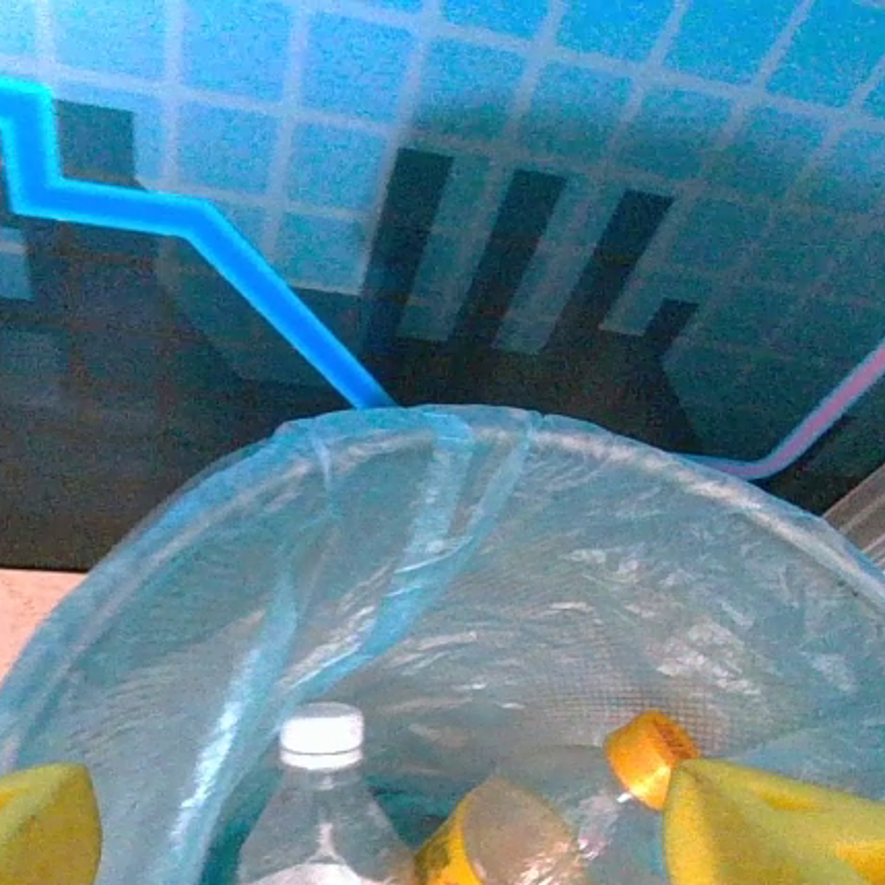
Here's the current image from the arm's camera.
Would a left-to-right scan of this photo reach the white-capped bottle at (310, 877) before the orange-capped bottle at (531, 867)?
yes
If you cut out the white-capped bottle at (310, 877) and the orange-capped bottle at (531, 867) and pasted them in a row keeping their left-to-right order, which would be leftmost, the orange-capped bottle at (531, 867) or the white-capped bottle at (310, 877)?
the white-capped bottle
